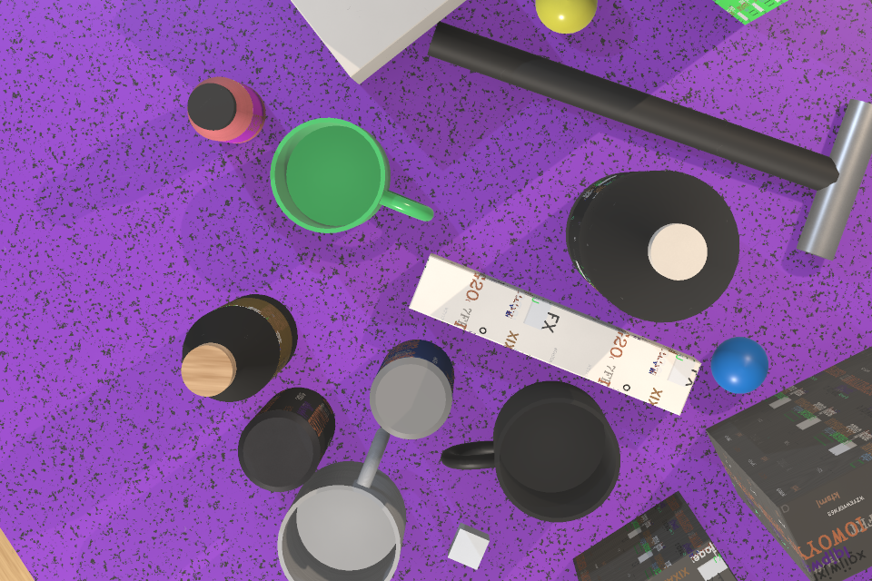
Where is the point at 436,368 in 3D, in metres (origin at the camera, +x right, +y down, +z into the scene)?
(0.000, 0.050, 1.120)

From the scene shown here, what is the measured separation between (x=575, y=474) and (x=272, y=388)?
22.5 cm

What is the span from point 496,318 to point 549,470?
4.94 inches

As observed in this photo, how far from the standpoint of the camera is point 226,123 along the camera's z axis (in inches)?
44.24

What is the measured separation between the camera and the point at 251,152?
1.25m

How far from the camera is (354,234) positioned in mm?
1247

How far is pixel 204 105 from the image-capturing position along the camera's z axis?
1122mm

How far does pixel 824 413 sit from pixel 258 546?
1.367ft

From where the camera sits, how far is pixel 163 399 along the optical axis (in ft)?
4.12

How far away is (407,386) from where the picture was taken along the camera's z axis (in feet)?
3.67

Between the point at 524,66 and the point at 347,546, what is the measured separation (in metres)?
0.36

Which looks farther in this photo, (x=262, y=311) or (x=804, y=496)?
(x=262, y=311)

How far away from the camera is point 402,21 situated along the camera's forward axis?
1148 millimetres

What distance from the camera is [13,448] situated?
126.2 cm

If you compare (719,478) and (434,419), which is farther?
(719,478)

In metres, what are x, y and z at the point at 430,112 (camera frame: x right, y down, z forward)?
(-0.004, -0.126, 1.240)

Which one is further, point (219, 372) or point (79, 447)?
point (79, 447)

